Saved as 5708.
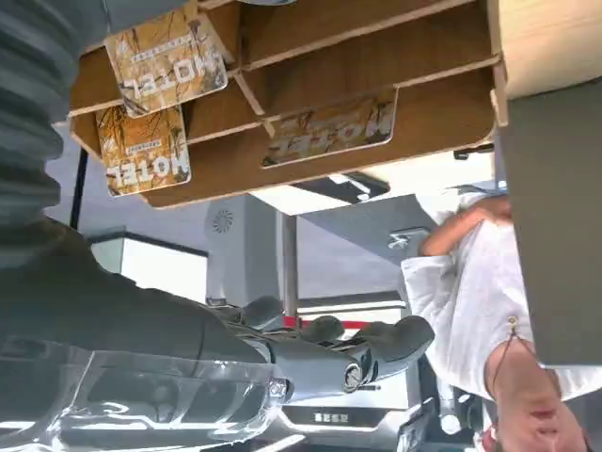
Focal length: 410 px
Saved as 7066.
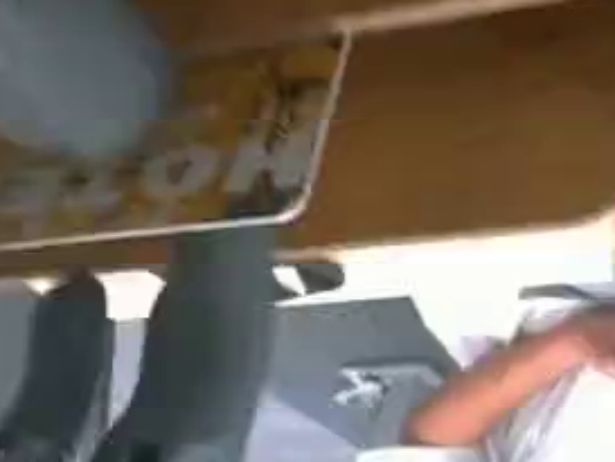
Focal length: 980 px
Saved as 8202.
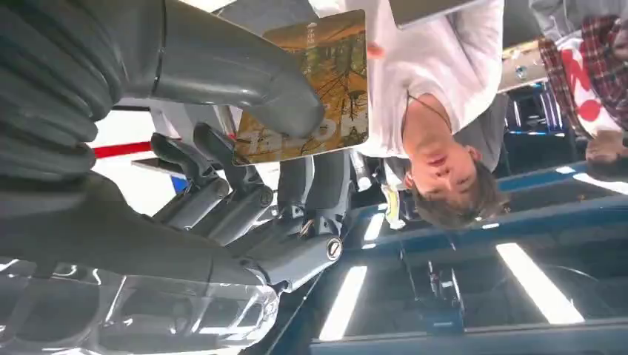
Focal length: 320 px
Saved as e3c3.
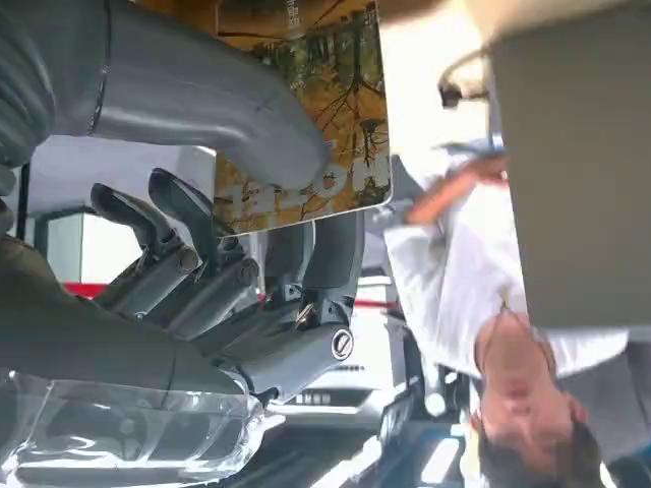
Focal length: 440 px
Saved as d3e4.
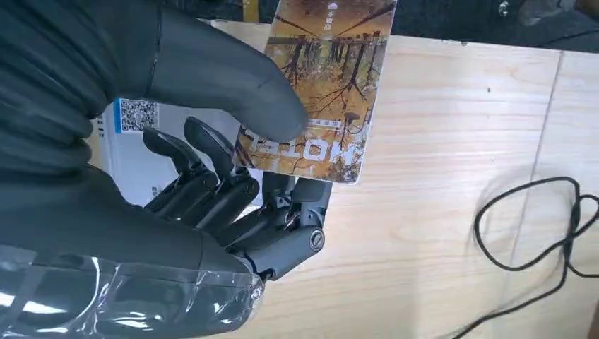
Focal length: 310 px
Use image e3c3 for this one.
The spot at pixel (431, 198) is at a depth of 102.6 cm.
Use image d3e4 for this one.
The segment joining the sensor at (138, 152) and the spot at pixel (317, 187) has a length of 12.9 cm.
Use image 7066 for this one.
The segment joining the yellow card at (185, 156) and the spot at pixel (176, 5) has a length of 2.5 cm.
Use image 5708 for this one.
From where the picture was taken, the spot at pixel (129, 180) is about 20.6 cm away.
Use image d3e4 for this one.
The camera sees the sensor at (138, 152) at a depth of 19.2 cm.
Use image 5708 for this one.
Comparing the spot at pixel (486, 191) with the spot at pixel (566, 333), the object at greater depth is the spot at pixel (486, 191).
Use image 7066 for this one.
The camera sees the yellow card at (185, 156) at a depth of 11.4 cm.
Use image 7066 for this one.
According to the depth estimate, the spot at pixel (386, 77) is 15.7 cm from the camera.
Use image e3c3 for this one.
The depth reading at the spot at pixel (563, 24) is 32.0 cm.
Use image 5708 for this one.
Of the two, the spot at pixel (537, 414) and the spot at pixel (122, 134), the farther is the spot at pixel (537, 414).
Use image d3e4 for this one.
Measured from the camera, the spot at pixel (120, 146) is 18.8 cm away.
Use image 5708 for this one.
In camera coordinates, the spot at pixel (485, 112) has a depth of 16.8 cm.
